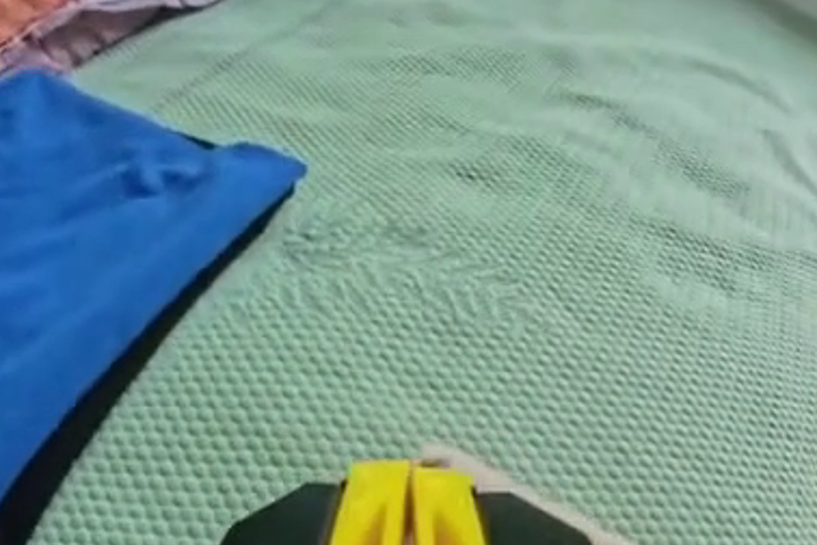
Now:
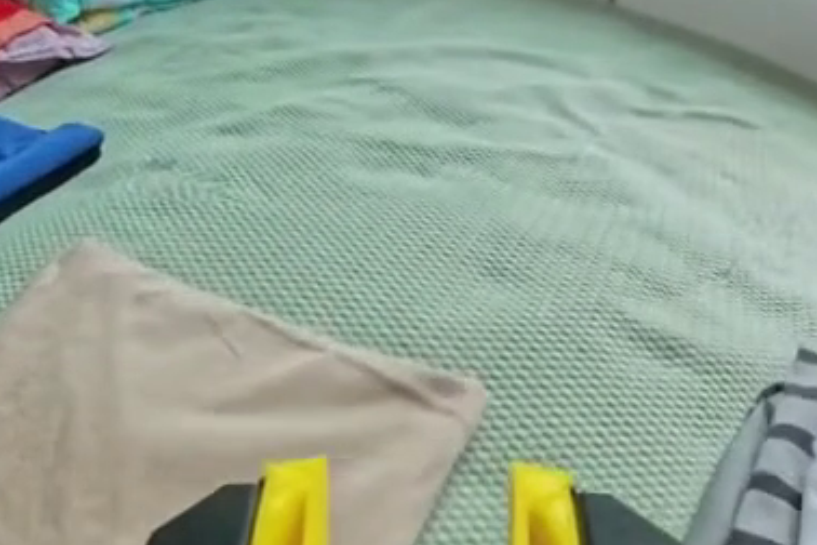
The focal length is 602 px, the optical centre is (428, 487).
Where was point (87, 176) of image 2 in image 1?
[288, 234]
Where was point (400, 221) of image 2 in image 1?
[736, 382]
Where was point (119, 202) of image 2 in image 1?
[376, 306]
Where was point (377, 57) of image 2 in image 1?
[584, 59]
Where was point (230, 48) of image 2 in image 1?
[393, 16]
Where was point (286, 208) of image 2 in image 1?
[611, 349]
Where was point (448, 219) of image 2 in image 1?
[777, 378]
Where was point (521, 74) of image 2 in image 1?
[737, 105]
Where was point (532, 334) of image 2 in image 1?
out of view
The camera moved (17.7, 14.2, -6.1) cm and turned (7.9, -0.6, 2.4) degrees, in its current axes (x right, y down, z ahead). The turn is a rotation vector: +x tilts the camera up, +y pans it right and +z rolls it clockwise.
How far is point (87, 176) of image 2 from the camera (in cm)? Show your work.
In image 1: (288, 234)
Lens distortion: too large to triangulate
Estimated depth ≈ 36.3 cm
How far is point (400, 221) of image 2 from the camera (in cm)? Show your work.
In image 1: (736, 382)
Lens distortion: too large to triangulate
Estimated depth ≈ 35.0 cm
